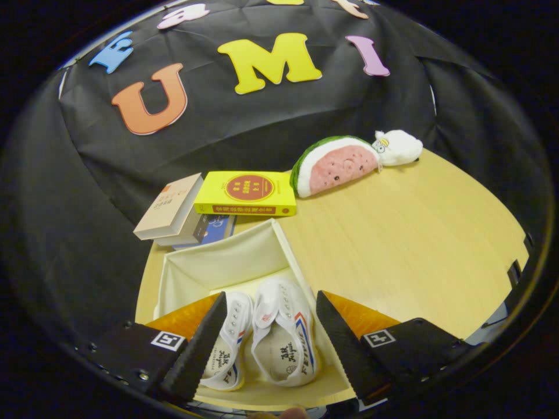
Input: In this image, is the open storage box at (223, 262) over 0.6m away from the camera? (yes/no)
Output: No
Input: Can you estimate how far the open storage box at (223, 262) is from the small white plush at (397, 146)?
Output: 0.636m
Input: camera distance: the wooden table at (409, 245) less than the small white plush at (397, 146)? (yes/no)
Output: Yes
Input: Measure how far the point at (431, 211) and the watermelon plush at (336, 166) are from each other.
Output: 0.307m
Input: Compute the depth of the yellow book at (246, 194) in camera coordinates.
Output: 0.495m
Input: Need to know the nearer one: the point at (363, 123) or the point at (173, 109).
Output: The point at (173, 109)
